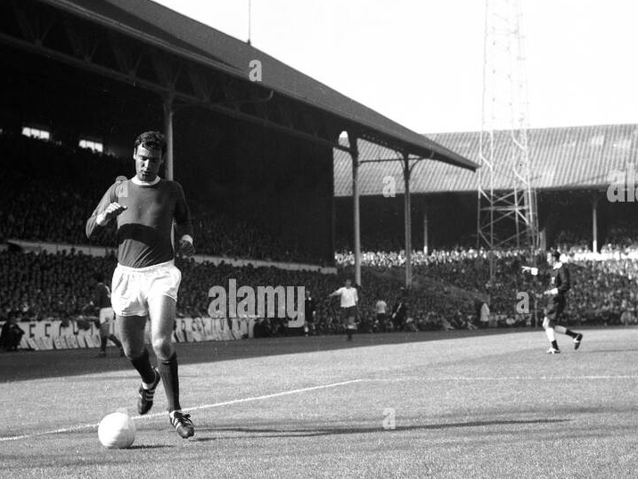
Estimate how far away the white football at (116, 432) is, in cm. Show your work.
Edge pixels: (97, 431), (136, 431)
Physical size ≈ 26.2 cm
Size in the image = 136 - 97 = 39 px
Focal length ≈ 1280 px
Depth = focal length · physical size / size in the image = 1280 · 26.2 / 39 = 859.9 cm
